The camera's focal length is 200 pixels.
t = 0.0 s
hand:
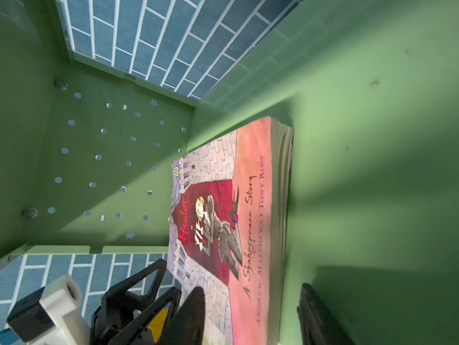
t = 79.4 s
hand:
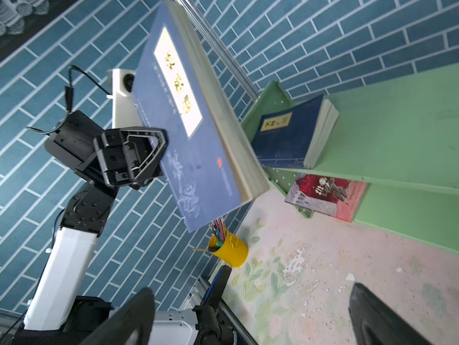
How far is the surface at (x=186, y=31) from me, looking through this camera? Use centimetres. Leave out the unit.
18.5
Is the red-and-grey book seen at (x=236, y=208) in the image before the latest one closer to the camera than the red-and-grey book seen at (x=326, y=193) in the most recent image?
Yes.
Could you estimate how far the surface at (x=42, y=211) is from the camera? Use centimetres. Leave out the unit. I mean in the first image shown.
23.2
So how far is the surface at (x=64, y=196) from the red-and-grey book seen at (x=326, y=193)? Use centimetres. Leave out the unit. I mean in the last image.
73.0
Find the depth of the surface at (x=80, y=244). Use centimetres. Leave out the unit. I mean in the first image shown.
24.2
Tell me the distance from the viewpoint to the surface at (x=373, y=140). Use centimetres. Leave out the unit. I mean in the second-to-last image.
7.9
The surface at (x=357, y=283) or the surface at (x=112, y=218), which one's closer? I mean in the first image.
surface at (x=357, y=283)
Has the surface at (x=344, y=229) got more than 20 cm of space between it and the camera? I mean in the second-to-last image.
No.
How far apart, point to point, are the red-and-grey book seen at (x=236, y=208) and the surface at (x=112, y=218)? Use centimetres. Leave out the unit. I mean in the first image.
18.9
